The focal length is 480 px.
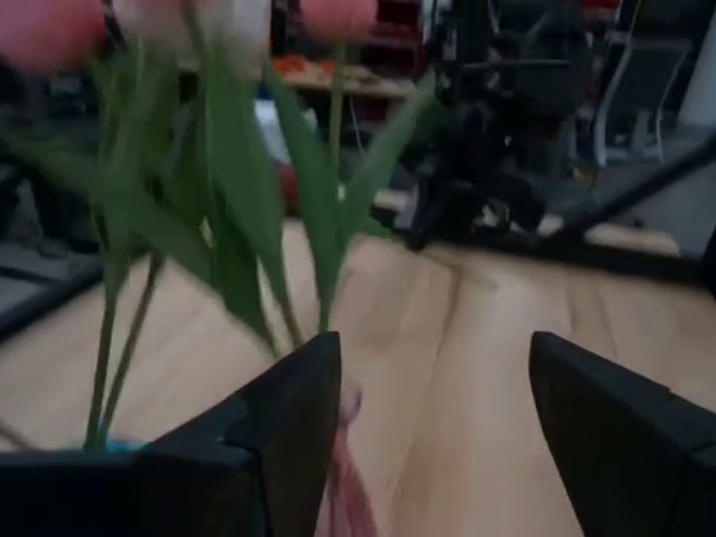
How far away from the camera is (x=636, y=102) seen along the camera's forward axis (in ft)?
8.643

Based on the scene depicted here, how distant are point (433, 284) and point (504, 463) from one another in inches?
10.73

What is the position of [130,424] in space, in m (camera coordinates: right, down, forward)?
(-0.176, 0.121, 0.386)

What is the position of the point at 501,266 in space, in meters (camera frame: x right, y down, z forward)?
(0.197, -0.003, 0.647)

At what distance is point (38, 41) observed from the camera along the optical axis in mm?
136

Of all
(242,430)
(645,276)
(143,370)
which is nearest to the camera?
(242,430)

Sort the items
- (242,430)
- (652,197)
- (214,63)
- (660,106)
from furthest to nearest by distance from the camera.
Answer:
(660,106), (652,197), (214,63), (242,430)

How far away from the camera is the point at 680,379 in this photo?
44.8cm

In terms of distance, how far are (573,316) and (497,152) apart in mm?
223

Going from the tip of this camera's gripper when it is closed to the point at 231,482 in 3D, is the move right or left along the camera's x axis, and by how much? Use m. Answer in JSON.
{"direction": "left", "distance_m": 0.032}

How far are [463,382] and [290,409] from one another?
0.391m

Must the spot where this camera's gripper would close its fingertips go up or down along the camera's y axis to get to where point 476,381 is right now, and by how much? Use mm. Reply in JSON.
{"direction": "down", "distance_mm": 85}

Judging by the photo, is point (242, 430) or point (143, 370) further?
point (143, 370)

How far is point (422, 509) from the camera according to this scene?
325 millimetres

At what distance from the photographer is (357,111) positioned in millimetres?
2926

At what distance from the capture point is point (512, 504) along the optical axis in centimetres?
32.8

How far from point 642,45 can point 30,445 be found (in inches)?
121.94

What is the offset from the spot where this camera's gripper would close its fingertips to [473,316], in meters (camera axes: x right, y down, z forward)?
(0.112, 0.035, 0.427)

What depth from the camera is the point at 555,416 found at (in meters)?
0.089

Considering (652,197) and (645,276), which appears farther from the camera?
(645,276)

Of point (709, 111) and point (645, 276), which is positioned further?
point (709, 111)

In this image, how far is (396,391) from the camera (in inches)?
16.77

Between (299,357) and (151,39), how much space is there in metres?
0.119

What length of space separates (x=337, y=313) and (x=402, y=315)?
71mm

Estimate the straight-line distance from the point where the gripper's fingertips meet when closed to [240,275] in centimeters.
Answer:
9.4

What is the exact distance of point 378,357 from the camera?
1.536 feet

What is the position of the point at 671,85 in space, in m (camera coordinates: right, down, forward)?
(1.805, -1.052, 2.632)
